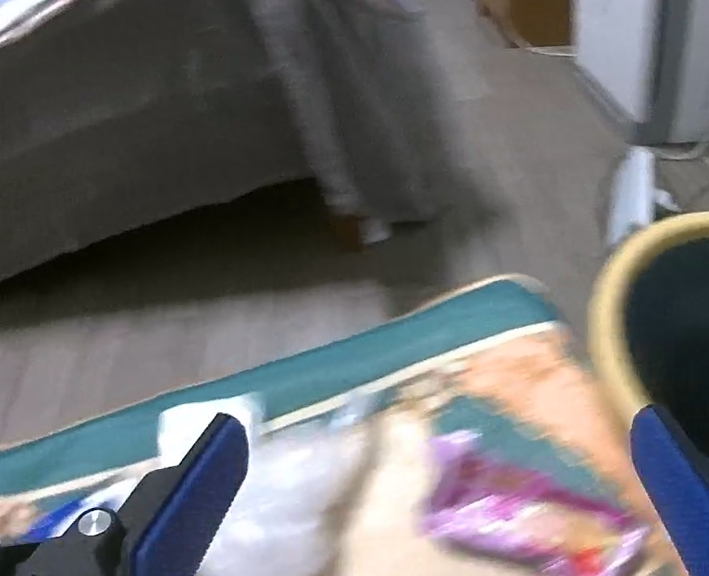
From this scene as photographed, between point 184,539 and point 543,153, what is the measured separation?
951mm

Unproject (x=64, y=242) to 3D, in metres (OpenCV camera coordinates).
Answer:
(-0.512, -0.074, 0.763)

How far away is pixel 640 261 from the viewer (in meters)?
0.306

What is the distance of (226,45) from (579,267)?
1.873ft

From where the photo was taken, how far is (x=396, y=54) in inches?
27.19

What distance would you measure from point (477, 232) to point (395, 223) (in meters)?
0.138

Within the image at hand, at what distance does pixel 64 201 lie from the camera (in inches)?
27.88

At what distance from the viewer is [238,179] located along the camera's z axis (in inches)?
27.01

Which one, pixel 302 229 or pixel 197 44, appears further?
pixel 302 229

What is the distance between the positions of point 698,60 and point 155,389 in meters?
1.096

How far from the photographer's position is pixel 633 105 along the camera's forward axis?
0.829 m

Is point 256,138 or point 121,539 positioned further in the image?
point 256,138

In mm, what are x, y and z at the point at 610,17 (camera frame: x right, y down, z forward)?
(505, -564, 817)

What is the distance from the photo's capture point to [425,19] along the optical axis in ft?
5.597

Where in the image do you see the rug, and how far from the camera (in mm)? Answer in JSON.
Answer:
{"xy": [489, 358], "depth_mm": 301}

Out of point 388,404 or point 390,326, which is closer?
point 388,404

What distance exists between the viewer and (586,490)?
22.7cm

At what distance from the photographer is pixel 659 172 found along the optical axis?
79.0 centimetres
